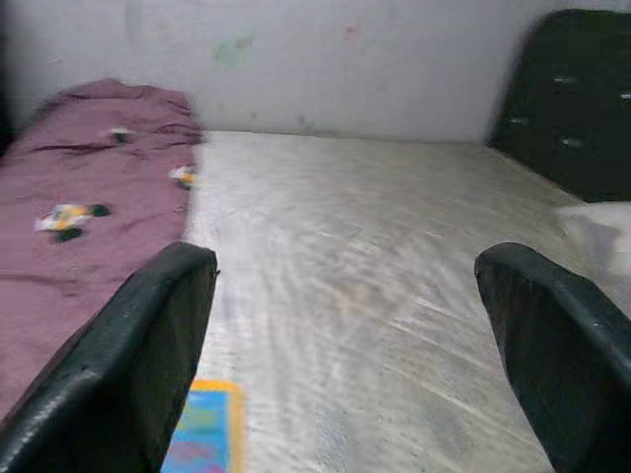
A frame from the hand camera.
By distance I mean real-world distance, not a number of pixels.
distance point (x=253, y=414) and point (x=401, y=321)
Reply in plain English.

Point (x=253, y=414) and point (x=401, y=321) sit about 28.8 centimetres from each other.

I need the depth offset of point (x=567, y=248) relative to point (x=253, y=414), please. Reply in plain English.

The difference in camera distance, point (x=567, y=248) minus point (x=253, y=414), is 46.2 centimetres.

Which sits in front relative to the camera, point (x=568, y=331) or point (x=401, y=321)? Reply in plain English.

Of point (x=568, y=331) and point (x=401, y=321), the one in front from the camera's view is point (x=568, y=331).

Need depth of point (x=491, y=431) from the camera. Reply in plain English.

In this image, the depth of point (x=491, y=431) is roughly 51.2 centimetres.

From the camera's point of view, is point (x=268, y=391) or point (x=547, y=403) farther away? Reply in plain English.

For point (x=547, y=403) versus point (x=268, y=391), the deeper object is point (x=268, y=391).

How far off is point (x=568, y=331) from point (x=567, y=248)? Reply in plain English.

Point (x=567, y=248) and point (x=568, y=331) are 104.1 centimetres apart.

